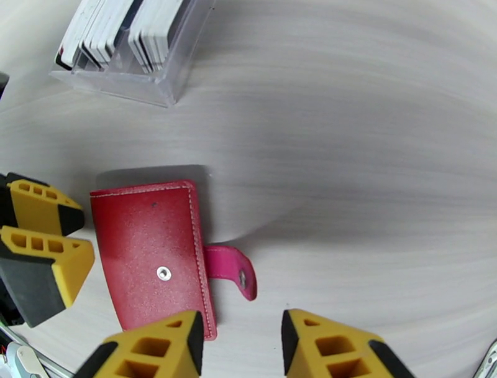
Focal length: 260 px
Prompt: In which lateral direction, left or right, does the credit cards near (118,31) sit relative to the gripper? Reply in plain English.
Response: In the photo, the credit cards near (118,31) is found to the left of the gripper.

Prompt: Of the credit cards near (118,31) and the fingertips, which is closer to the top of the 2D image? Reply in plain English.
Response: The credit cards near (118,31) is nearer the top of the 2D image than the fingertips.

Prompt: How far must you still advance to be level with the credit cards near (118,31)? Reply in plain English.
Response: The forward distance from the fingertips along the gripper's axis to the credit cards near (118,31) is 4.6 cm.

